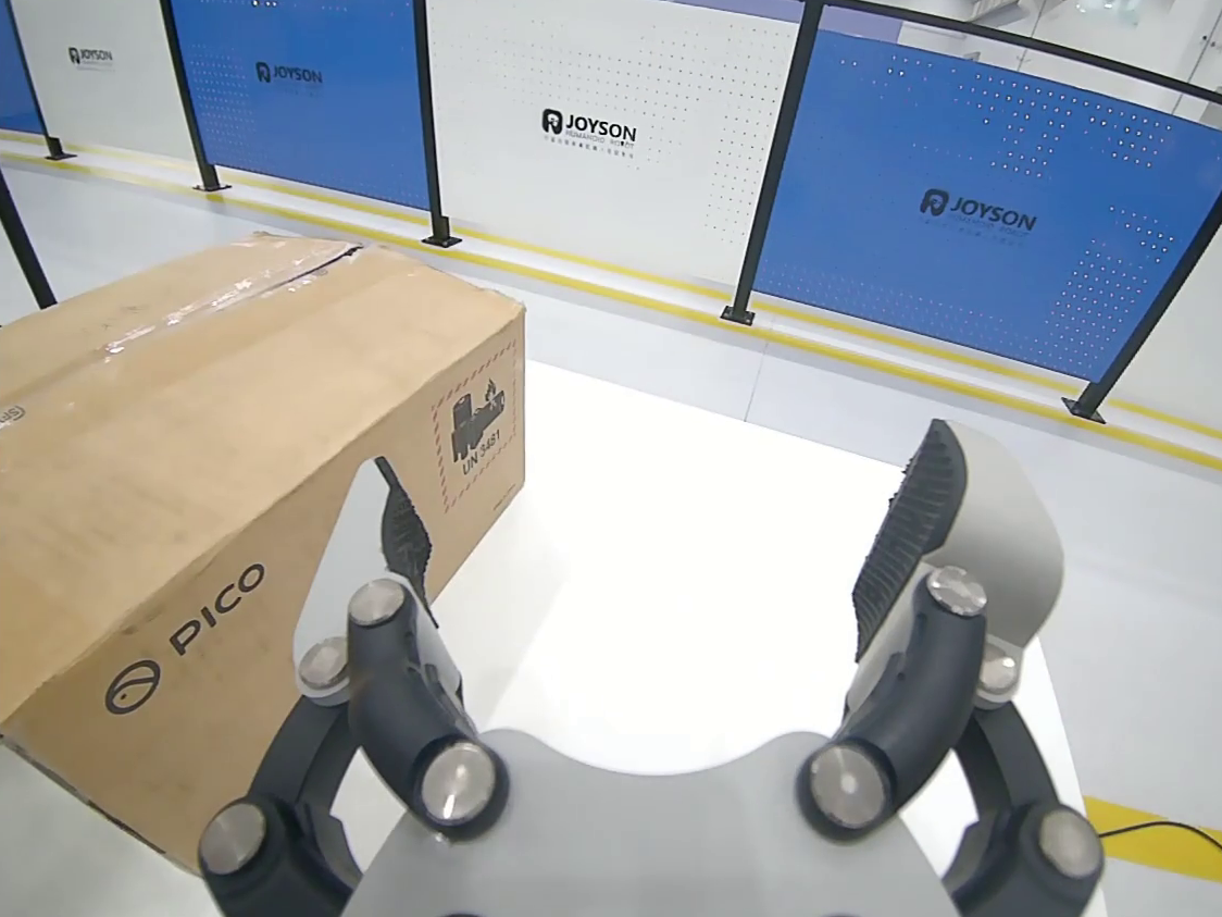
Prompt: Is the box located at (228, 433) at a larger or smaller distance from the camera than the blue board located at (963, 201)? Say farther or closer.
Response: closer

Prompt: Is the blue board located at (963, 201) too wide relative to a 60 cm gripper opening? Return a boolean.
Response: true

Prompt: in this photo, which way does the box located at (228, 433) have to slide to end up at the blue board located at (963, 201): right or left?
Response: right

